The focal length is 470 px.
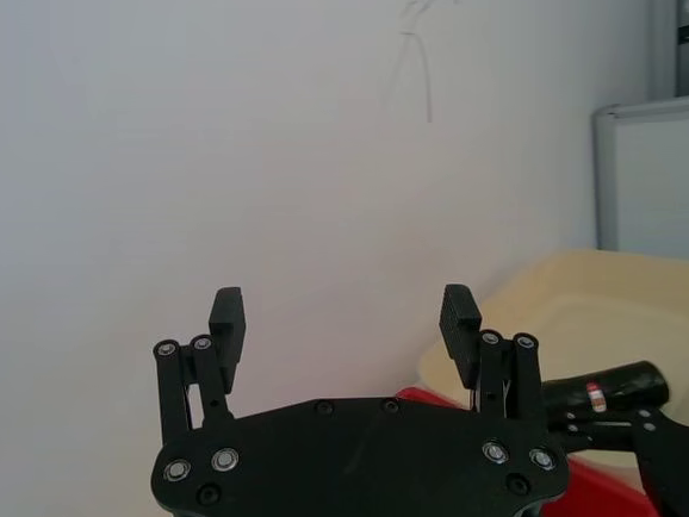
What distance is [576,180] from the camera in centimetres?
85.1

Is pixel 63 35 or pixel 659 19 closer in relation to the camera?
pixel 63 35

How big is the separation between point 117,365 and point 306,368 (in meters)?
0.196

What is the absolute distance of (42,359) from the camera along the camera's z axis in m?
0.325

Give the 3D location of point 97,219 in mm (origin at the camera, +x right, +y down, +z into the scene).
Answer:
(-177, -28, 332)

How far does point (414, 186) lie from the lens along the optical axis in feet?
1.871

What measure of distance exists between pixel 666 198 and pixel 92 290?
865 mm

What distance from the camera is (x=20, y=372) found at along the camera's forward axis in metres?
0.318

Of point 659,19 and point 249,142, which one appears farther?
point 659,19

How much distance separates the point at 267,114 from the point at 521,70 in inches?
17.68

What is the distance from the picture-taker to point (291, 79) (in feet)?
1.383

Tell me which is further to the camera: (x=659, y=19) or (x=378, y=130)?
(x=659, y=19)

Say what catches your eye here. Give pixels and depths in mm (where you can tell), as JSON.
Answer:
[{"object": "cream bin", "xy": [577, 316], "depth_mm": 638}, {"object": "garbage bag", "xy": [625, 387]}]

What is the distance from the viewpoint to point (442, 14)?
547 millimetres

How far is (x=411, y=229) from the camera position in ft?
1.913

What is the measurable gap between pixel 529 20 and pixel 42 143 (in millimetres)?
655

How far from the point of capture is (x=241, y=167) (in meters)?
0.404

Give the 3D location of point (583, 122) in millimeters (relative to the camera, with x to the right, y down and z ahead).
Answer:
(423, -242, 830)
